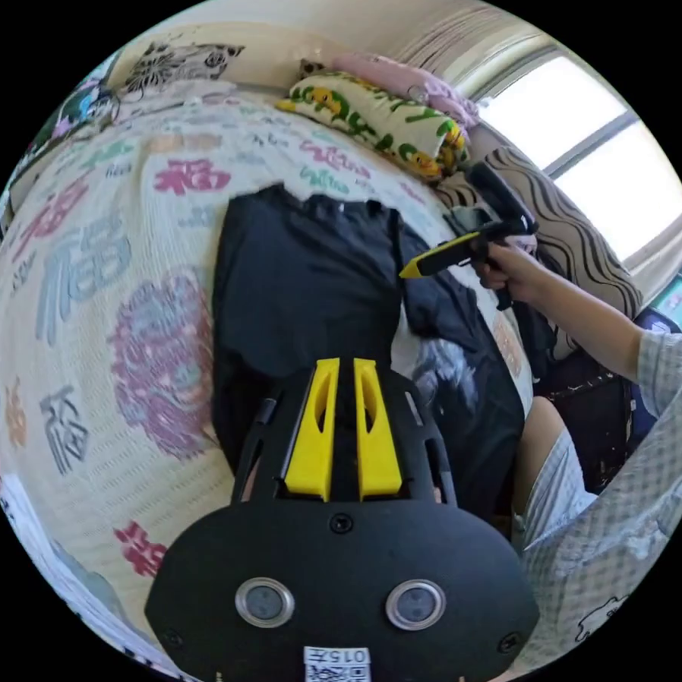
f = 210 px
estimated 3D distance, pixel (x=244, y=347) to pixel (x=279, y=444):
11.0 centimetres
estimated 3D distance, pixel (x=213, y=408) to pixel (x=255, y=300):
9.7 centimetres
estimated 3D distance, pixel (x=432, y=222) to pixel (x=494, y=252):
41.8 centimetres
distance camera to pixel (x=244, y=347):
15.9 centimetres
pixel (x=494, y=252) camera range:
18.9 centimetres
depth to pixel (x=172, y=274):
15.5 centimetres
pixel (x=279, y=444) distance from lens:
7.0 centimetres
